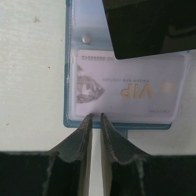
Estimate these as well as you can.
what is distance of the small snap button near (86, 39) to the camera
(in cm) 13.1 cm
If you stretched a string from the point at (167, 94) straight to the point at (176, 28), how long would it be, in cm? 6.3 cm
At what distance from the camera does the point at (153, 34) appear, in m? 0.105 m
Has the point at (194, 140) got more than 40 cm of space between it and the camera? no
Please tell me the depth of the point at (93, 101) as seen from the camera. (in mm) 145 mm
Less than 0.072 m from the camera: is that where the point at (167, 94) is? no
